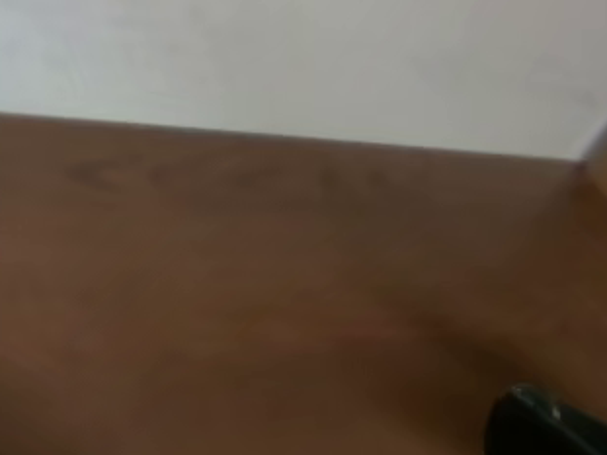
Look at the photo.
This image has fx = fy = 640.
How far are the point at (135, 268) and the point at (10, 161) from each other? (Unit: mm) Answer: 195 millimeters
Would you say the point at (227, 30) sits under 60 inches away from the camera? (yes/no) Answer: yes
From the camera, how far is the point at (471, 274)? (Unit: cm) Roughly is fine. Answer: 83 centimeters
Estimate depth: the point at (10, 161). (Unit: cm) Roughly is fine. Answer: 65 centimeters
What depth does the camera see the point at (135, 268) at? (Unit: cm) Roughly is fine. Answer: 62 centimeters
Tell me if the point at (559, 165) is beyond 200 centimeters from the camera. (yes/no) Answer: no
